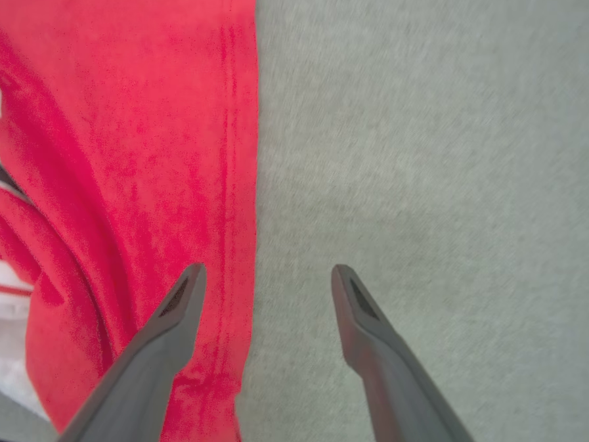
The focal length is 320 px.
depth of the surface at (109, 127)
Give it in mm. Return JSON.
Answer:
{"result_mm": 163}
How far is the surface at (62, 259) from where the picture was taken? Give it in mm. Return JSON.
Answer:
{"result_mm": 139}
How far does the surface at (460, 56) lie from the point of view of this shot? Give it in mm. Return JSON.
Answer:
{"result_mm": 221}
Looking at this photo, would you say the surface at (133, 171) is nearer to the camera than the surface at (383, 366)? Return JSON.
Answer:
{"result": false}
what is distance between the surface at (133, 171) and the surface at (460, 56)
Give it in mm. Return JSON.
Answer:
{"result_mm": 215}
